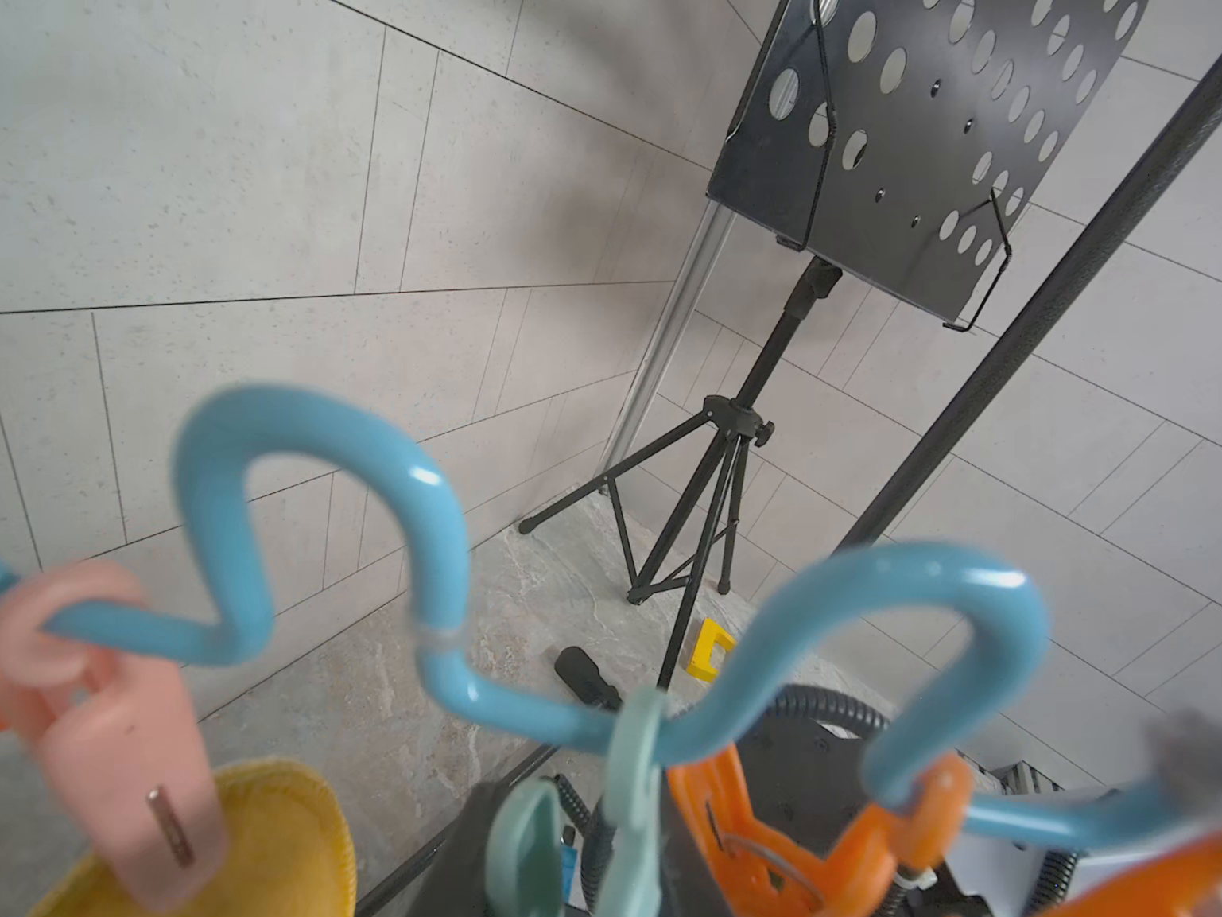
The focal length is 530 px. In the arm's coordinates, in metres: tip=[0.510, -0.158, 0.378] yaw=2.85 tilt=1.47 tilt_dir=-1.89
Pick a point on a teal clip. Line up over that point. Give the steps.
Teal clip: at (526, 899)
Going straight down, the gripper lands at: (577, 802)
Gap right in the image ≈ -0.013 m
Gap up in the image ≈ -0.024 m
Image right, in the arm's axes = (cos(yaw), sin(yaw)) = (cos(2.85), sin(2.85)) = (-0.958, 0.287)
Image up, in the arm's axes = (-sin(yaw), cos(yaw)) = (-0.287, -0.958)
Move = gap right * image right + gap up * image up = -0.013 * (-0.958, 0.287) + (-0.024) * (-0.287, -0.958) = (0.019, 0.019) m
New position = tip + move = (0.510, -0.158) + (0.019, 0.019) = (0.529, -0.139) m
Length of the move = sqrt(0.019^2 + 0.019^2) = 0.027 m
Lined up already (within 0.02 m)? 0.027 >= 0.02, so no
